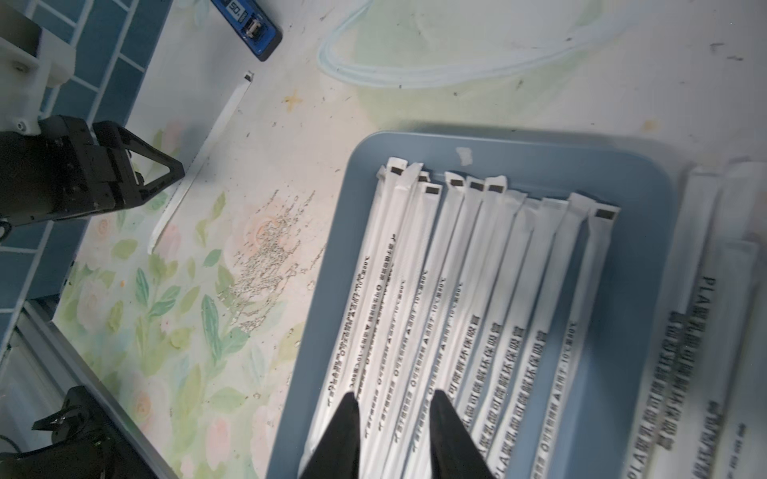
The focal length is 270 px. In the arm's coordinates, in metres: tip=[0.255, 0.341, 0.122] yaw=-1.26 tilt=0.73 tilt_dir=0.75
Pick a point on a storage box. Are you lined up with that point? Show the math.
Storage box: at (622, 173)
Spot straight below the gripper: (437, 351)
Offset right in the image ≈ 0.115 m
Offset up in the image ≈ 0.102 m
Image right, in the arm's axes = (cos(yaw), sin(yaw)) = (cos(-1.26), sin(-1.26)) = (0.306, -0.952)
Image up, in the arm's axes = (-sin(yaw), cos(yaw)) = (0.952, 0.306)
Move = offset right × image right + offset up × image up = 0.115 × (0.306, -0.952) + 0.102 × (0.952, 0.306) = (0.132, -0.078) m
New position = tip + move = (0.255, 0.341) + (0.132, -0.078) = (0.387, 0.263) m
Length of the move = √(0.132² + (-0.078)²) = 0.153 m
Lined up (within 0.02 m)? 0.153 ≥ 0.02, so no
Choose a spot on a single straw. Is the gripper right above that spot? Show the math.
Single straw: at (208, 141)
Spot straight below the gripper: (437, 351)
Offset right in the image ≈ -0.271 m
Offset up in the image ≈ 0.208 m
Image right, in the arm's axes = (cos(yaw), sin(yaw)) = (cos(-1.26), sin(-1.26)) = (0.306, -0.952)
Image up, in the arm's axes = (-sin(yaw), cos(yaw)) = (0.952, 0.306)
Move = offset right × image right + offset up × image up = -0.271 × (0.306, -0.952) + 0.208 × (0.952, 0.306) = (0.115, 0.322) m
New position = tip + move = (0.255, 0.341) + (0.115, 0.322) = (0.370, 0.663) m
Length of the move = √(0.115² + 0.322²) = 0.342 m
Lined up (within 0.02 m)? 0.342 ≥ 0.02, so no
